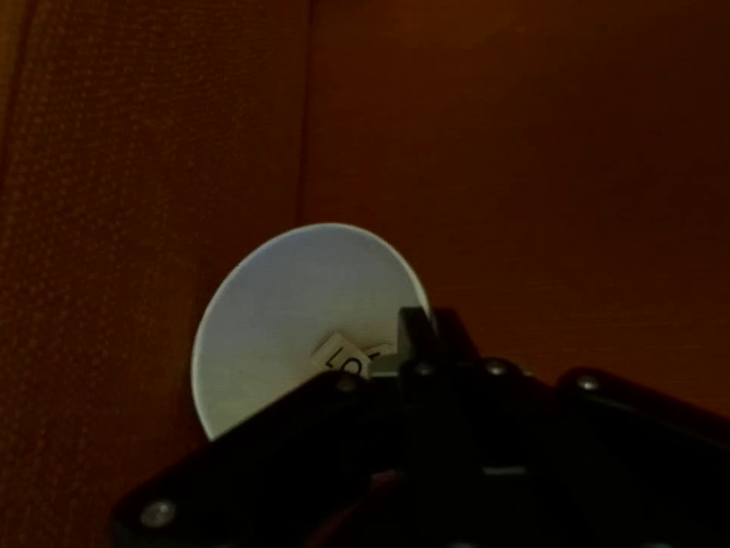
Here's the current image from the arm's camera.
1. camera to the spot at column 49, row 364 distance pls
130 millimetres
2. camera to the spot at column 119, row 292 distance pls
154 millimetres
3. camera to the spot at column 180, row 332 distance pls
186 millimetres
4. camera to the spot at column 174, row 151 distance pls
182 millimetres
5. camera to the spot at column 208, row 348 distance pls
177 millimetres
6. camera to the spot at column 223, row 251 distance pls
219 millimetres
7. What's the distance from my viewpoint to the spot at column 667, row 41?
300 millimetres
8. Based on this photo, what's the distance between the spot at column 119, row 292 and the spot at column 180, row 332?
36 millimetres
